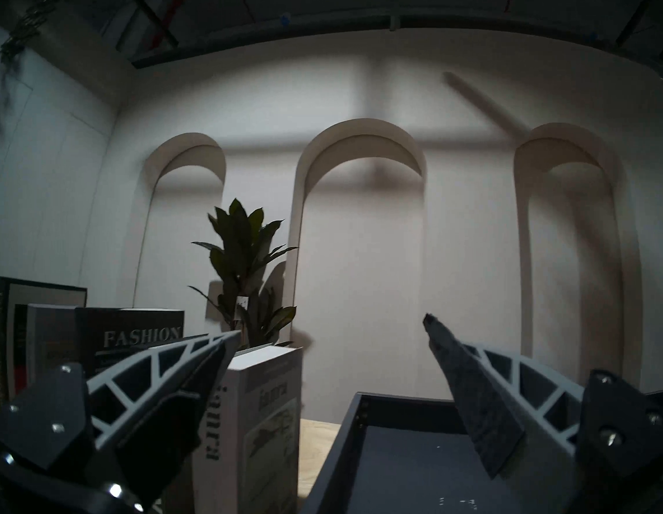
range to point (409, 210):
5.8 ft
depth order point (270, 330) vs point (285, 139) - farther:
point (285, 139)
point (270, 330) / point (409, 210) distance:
3.6 ft
point (418, 428) / point (293, 155) distance:
5.5 ft
